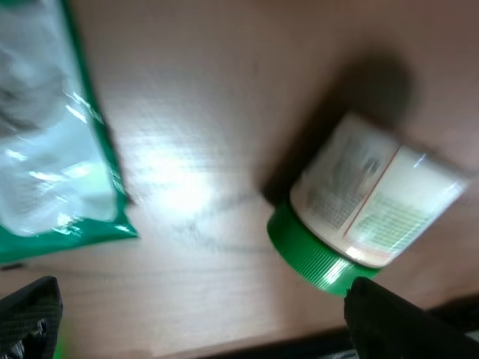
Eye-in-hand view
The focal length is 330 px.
Prompt: Give the horizontal direction the mint-green packet has to move in to be centred in the image.
Response: right

Prompt: Toward the jar: must the mint-green packet shift left or right in the frame?
Response: right

Prompt: Is the jar wider than what fits between fingers that open to 6.4 cm?
Response: Yes.

